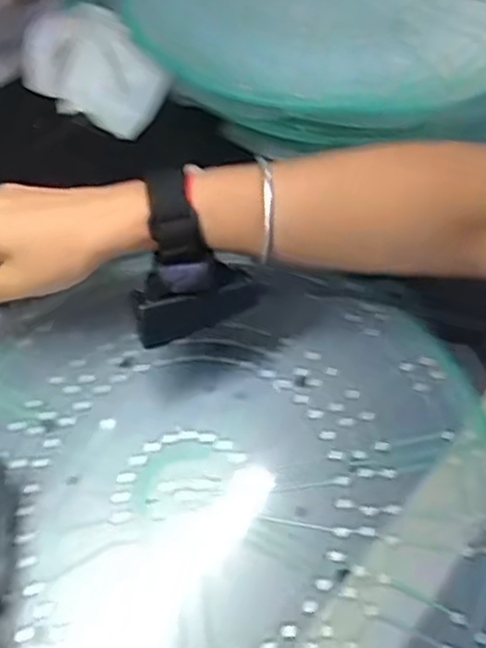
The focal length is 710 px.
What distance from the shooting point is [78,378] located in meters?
0.455

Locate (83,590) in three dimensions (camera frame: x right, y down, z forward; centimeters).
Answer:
(-8.1, 13.3, 38.7)

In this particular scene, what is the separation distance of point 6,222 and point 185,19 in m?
0.243

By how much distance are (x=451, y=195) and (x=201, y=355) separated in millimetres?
183

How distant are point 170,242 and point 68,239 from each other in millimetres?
57

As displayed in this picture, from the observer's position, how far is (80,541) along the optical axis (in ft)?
1.310

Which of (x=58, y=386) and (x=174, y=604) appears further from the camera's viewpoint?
(x=58, y=386)

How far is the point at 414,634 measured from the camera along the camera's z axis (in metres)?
0.362

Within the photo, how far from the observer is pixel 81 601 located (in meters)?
0.384

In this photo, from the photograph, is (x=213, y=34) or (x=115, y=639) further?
(x=213, y=34)

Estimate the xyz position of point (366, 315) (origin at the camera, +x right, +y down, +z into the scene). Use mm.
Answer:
(79, -6, 459)

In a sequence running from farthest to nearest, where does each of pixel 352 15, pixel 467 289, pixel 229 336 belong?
pixel 352 15 → pixel 229 336 → pixel 467 289

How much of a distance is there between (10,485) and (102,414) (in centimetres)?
6.2

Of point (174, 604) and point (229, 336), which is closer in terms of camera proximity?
point (174, 604)

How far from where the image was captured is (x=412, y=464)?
16.00 inches

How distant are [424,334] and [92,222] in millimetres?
214

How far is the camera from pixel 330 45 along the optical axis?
1.667 feet

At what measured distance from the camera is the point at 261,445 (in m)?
0.419

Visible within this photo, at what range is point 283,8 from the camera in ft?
1.743

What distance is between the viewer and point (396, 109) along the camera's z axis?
477 millimetres

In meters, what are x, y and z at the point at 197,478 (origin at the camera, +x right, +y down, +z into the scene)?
(-0.025, 0.084, 0.413)

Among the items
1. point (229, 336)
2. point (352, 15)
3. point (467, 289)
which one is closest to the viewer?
point (467, 289)

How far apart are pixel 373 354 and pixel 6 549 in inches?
9.14
